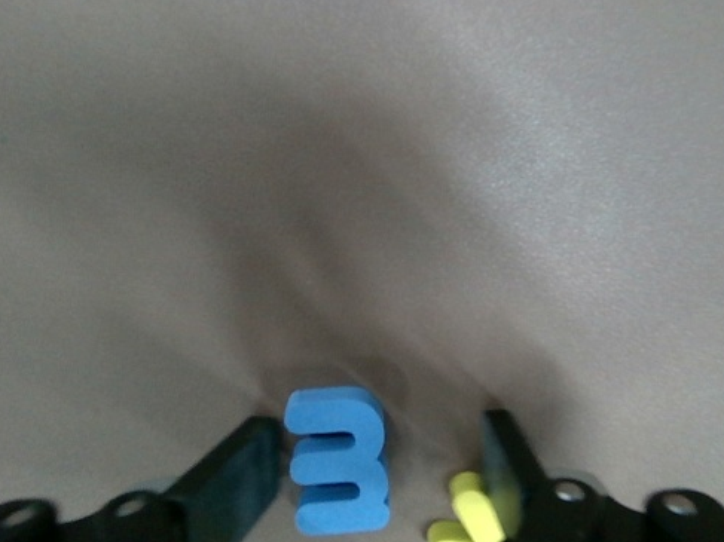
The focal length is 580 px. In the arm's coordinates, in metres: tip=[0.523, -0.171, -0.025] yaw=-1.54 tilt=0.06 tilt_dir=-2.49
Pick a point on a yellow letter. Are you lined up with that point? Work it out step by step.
Yellow letter: pixel (467, 533)
Where the gripper would land: (379, 431)
Offset right in the picture ≈ 0.022 m
Offset up in the picture ≈ -0.019 m
Picture right, in the arm's axes = (cos(yaw), sin(yaw)) = (cos(-1.54), sin(-1.54)) = (0.031, -1.000)
Picture up, in the arm's axes = (-sin(yaw), cos(yaw)) = (1.000, 0.031)
Move = offset right × picture right + offset up × picture up = 0.022 × (0.031, -1.000) + (-0.019) × (1.000, 0.031) = (-0.018, -0.023) m
Goal = tip + move = (0.523, -0.171) + (-0.018, -0.023) = (0.505, -0.194) m
Distance to move = √((-0.018)² + (-0.023)²) = 0.029 m
Lined up (within 0.02 m)? 0.029 ≥ 0.02, so no
